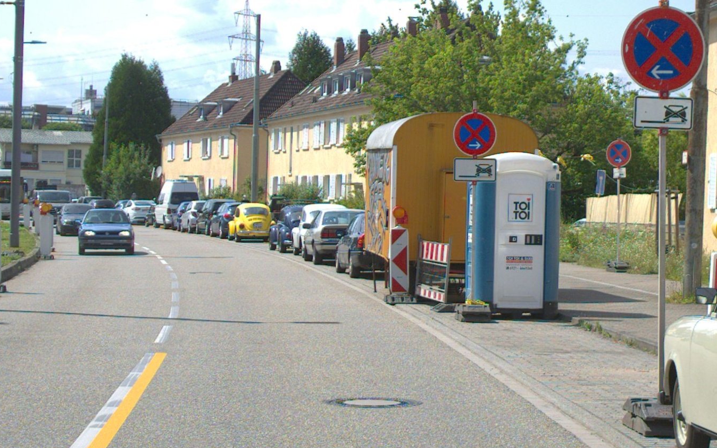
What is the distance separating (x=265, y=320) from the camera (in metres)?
24.6

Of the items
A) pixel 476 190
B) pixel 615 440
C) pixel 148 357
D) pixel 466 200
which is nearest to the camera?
pixel 615 440

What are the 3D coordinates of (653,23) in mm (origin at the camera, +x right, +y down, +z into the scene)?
(2046, -1384, 12628)

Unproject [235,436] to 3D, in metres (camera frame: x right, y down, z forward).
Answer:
(-0.84, 1.44, 12.48)

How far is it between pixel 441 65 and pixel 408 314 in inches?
1809

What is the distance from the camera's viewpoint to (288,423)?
1312 cm

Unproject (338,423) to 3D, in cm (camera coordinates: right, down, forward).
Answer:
(-14, 144, 1319)

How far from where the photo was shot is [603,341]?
2141 cm

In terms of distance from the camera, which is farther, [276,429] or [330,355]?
[330,355]

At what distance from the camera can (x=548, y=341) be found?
21534 mm

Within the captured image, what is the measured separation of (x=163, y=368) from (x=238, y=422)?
4.40 m

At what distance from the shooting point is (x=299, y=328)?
921 inches

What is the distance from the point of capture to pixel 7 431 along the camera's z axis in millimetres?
12644

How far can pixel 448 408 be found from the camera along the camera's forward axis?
14264 mm

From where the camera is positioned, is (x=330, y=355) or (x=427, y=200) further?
(x=427, y=200)

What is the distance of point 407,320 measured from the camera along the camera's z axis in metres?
25.0

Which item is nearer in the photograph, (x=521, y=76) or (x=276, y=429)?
(x=276, y=429)

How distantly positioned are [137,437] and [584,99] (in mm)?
62349

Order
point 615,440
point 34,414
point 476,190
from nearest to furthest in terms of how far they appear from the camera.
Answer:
point 615,440, point 34,414, point 476,190

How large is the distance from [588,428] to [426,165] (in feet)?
54.4

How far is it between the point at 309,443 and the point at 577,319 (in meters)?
13.7

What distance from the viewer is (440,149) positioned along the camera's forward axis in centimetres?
2954

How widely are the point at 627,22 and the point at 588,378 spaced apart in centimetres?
515
